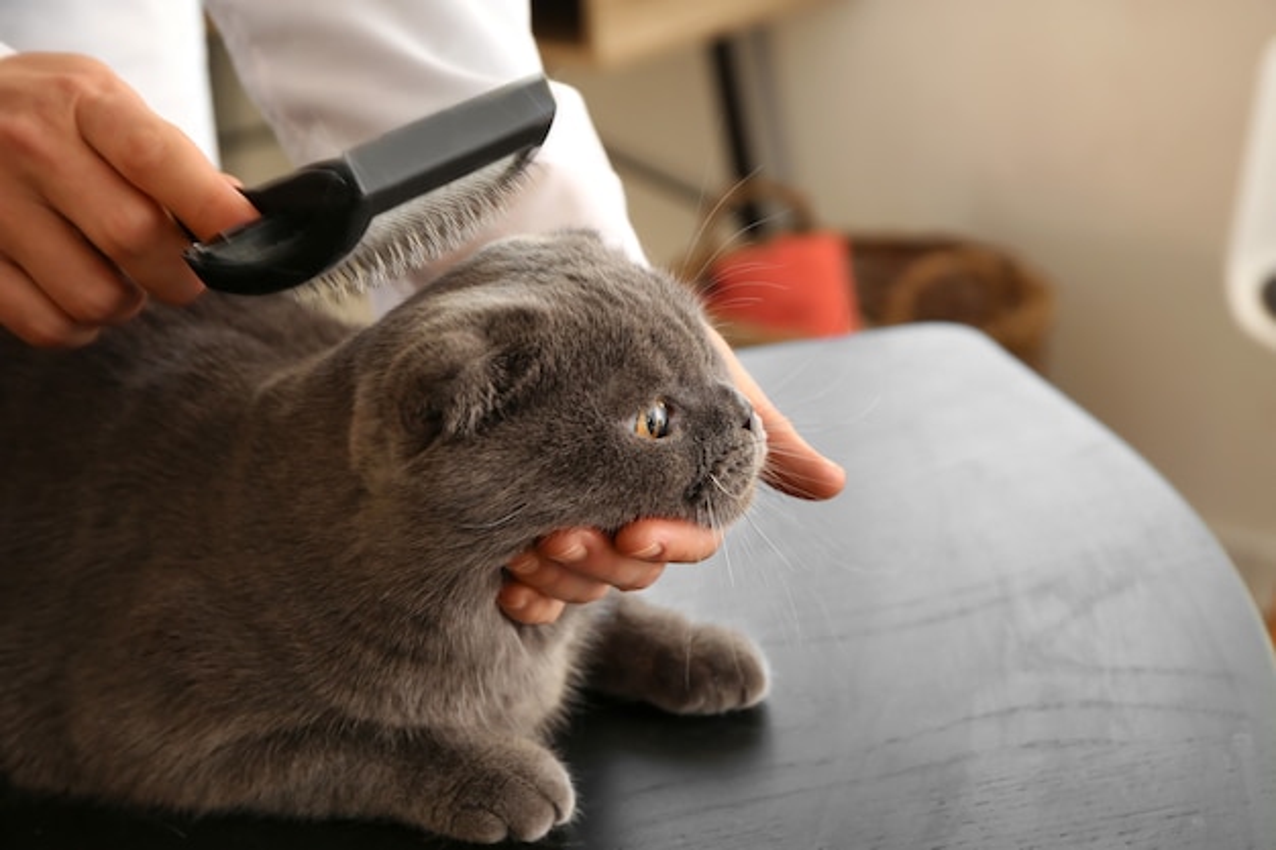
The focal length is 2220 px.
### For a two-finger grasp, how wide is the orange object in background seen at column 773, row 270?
The orange object in background seen at column 773, row 270: about 16.7 centimeters.

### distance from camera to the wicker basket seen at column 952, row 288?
Somewhere near 197.9 centimeters.

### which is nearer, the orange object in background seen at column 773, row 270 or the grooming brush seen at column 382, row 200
The grooming brush is nearer.

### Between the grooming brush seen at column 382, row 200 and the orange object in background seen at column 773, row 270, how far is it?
roughly 112.4 centimeters

